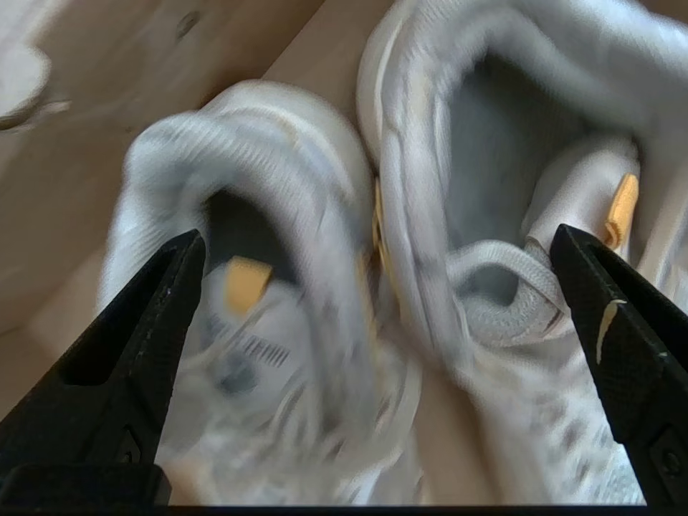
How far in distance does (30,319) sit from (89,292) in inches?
1.57

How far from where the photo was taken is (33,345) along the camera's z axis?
10.12 inches

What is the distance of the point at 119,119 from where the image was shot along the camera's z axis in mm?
182

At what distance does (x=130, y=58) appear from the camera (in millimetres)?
161

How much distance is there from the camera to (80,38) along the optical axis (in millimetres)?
138

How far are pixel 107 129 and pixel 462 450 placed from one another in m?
0.231

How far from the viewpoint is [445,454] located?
0.250 m

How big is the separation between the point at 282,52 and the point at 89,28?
0.107 m

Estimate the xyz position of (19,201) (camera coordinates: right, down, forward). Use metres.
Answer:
(-0.126, -0.022, 0.177)

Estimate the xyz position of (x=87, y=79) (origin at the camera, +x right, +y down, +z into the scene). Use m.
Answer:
(-0.087, -0.060, 0.153)

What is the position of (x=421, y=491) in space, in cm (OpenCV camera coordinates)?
(4.3, 12.9, 25.4)

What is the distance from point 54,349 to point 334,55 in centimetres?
22.6

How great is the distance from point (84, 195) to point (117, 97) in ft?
0.181

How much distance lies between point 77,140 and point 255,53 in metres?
0.089

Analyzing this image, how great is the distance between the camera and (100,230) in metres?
0.240

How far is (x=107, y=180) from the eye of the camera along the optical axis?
0.684ft

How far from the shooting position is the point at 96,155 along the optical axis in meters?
0.189

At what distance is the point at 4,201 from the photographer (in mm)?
171
